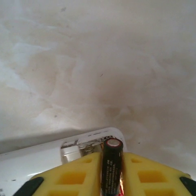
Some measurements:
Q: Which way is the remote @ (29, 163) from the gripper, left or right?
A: Should be left.
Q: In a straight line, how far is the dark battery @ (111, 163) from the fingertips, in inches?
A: Roughly 0.6 inches.
